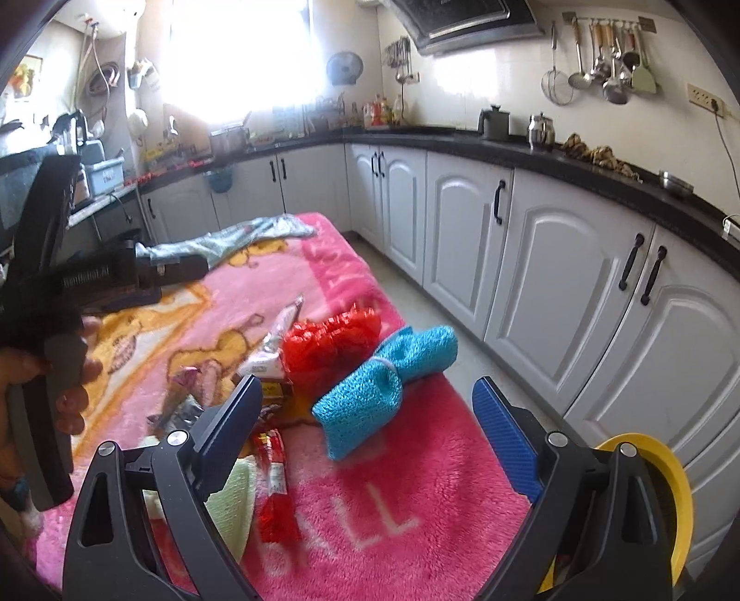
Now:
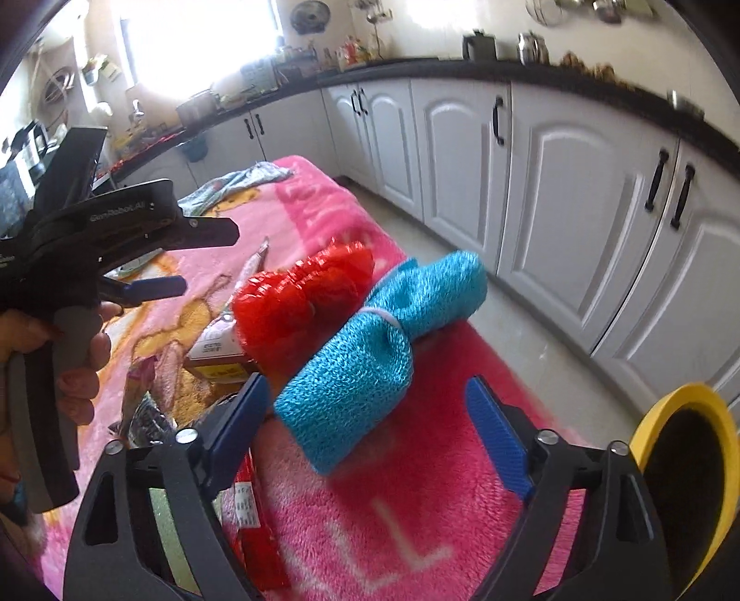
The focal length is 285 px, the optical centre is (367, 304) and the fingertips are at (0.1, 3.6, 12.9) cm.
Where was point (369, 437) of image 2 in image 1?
[369, 440]
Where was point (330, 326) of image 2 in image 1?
[347, 366]
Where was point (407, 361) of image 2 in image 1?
[398, 393]
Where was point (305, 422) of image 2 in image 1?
[334, 421]
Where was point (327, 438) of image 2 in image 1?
[345, 433]
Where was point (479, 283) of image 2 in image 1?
[452, 349]
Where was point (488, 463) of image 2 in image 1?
[447, 464]
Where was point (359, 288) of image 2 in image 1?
[370, 343]
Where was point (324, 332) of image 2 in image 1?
[342, 369]
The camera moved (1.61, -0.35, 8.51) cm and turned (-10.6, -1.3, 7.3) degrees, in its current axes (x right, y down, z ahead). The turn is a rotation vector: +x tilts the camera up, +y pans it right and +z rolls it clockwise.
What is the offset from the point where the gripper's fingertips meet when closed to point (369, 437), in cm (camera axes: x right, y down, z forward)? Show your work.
Same point in image 1: (369, 440)
Lens distortion: too large to triangulate
Estimated depth ≈ 14.9 cm
Right of the camera ≈ 0.1 cm
Down from the camera ≈ 7.6 cm
Offset = (right, down, depth) - fingertips = (0.1, 7.6, 14.9) - (0.1, 3.6, 12.9) = (0.0, 4.0, 2.0) cm
Between the fingers? no
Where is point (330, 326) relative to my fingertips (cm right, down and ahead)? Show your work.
Same point in image 1: (347, 366)
Lens distortion: small
Without the rotation = (347, 366) rotated by (10.6, 1.3, -7.3) degrees = (358, 314)
Disparity in x = 358 - 330 = 28 px
Pixels from centre = 358 - 367 = -9 px
Depth = (focal length · move right - pixels from centre · move ahead) / disparity = (285 · 1.61 - (-9) · 8.51) / 28 = (458.85 - (-76.59)) / 28 = 535.44 / 28 = 19.1 cm
Right of the camera = (x - centre x) · depth / focal length = (330 - 367) · 19.1 / 285 = -2.5 cm
Down from the camera = (y - centre y) · depth / focal length = (326 - 304) · 19.1 / 285 = 1.5 cm
Offset = (right, down, depth) - fingertips = (-2.5, 1.5, 19.1) - (0.1, 3.6, 12.9) = (-2.6, -2.1, 6.2) cm
Between the fingers? no
